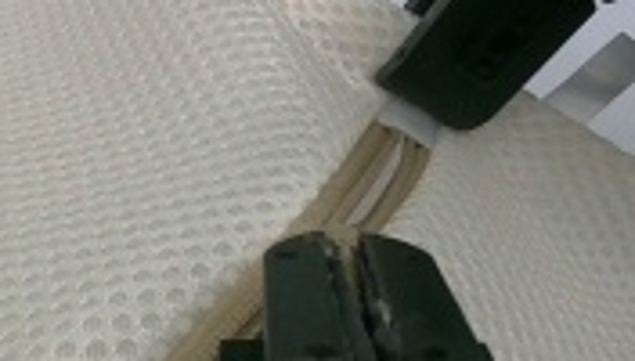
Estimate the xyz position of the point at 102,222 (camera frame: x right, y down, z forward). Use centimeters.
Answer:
(-4.7, 0.9, 16.9)

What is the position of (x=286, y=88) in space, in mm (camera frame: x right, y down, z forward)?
(-7, -21, 184)

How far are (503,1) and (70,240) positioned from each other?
0.338 feet

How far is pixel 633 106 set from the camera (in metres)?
0.295

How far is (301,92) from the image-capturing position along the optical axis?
0.184 meters

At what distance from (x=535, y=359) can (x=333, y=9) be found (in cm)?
9.6

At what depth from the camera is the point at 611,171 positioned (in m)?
0.187

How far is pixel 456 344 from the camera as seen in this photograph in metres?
0.080

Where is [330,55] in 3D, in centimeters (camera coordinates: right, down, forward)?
(0.3, -3.0, 19.6)

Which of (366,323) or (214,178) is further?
(214,178)

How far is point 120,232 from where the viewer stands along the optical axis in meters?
0.167

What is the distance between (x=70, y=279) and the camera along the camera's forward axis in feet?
0.519

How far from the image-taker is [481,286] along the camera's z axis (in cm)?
17.4

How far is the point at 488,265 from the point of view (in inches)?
7.02

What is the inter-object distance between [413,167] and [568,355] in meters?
0.055

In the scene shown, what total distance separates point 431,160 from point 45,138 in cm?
9.3

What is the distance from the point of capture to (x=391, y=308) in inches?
3.45

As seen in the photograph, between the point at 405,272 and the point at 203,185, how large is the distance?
0.273ft

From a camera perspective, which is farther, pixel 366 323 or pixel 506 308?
pixel 506 308

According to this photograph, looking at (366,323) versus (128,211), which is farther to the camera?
(128,211)

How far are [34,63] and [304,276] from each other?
0.449 feet
